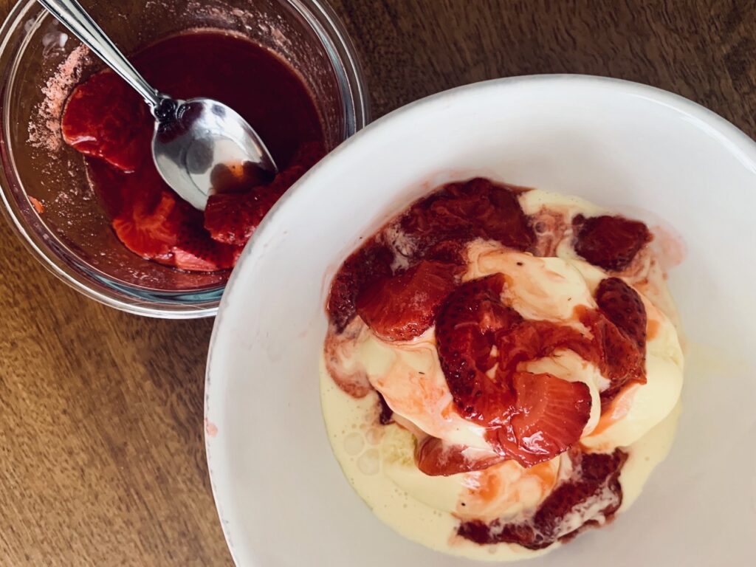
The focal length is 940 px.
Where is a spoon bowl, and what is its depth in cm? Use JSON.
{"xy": [205, 147], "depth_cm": 32.0}
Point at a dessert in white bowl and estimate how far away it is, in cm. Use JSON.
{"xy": [502, 369], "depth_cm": 28.4}
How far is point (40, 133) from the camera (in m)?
0.319
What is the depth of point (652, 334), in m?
0.307
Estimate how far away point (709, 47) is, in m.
0.311
